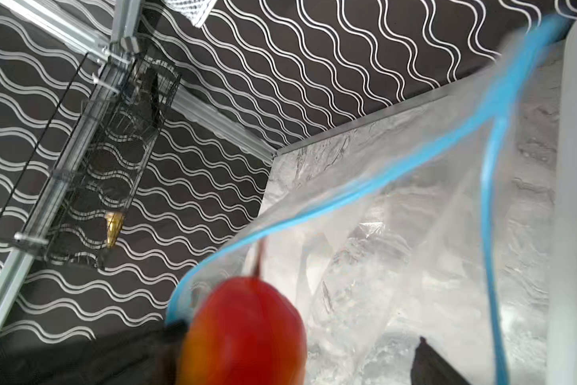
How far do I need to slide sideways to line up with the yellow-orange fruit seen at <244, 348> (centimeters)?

1.5 left

